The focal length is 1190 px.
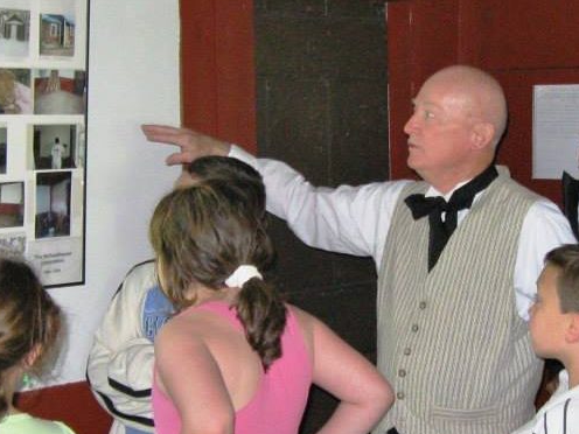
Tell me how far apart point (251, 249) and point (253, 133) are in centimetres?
129

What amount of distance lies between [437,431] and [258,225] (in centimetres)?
86

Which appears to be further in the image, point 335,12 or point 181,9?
point 335,12

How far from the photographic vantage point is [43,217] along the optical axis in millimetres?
2854

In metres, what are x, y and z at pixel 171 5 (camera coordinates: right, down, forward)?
(-0.30, -0.55, 3.12)

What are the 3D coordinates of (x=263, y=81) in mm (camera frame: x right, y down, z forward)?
(-74, -389, 3438)

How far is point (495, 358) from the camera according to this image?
2.69m

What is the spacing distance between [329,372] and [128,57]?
116 cm

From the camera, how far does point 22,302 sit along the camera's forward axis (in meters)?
1.93

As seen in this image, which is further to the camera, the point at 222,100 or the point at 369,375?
the point at 222,100

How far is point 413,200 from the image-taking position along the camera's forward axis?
2.87 m

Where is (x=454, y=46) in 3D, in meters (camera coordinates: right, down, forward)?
(0.56, -0.58, 4.06)

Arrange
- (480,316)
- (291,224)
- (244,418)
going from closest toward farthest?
(244,418)
(480,316)
(291,224)

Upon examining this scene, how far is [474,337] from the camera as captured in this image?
2.70m

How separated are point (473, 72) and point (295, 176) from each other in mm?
555

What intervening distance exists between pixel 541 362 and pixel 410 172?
1.27 m

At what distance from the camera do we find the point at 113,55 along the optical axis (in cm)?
300

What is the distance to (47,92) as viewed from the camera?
9.31 feet

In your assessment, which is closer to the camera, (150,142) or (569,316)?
(569,316)

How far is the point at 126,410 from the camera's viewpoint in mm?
2643

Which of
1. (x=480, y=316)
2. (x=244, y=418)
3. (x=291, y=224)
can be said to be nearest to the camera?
(x=244, y=418)

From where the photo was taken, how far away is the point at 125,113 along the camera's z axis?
3027mm

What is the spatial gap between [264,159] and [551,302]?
1.23 metres
